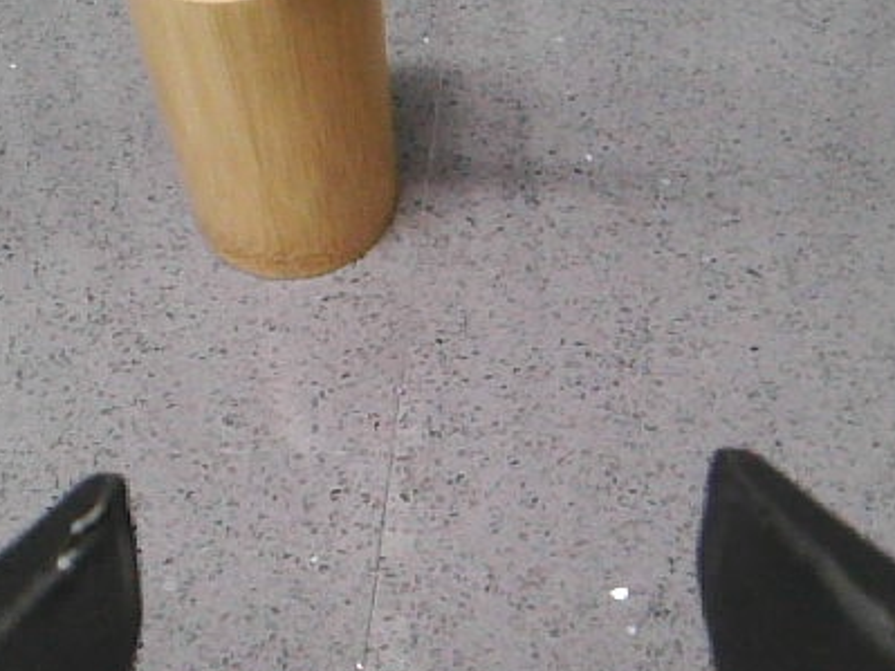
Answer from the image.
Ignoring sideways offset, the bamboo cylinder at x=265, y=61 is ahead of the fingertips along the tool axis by 9 in.
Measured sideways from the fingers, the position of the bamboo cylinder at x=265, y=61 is 2 in left.
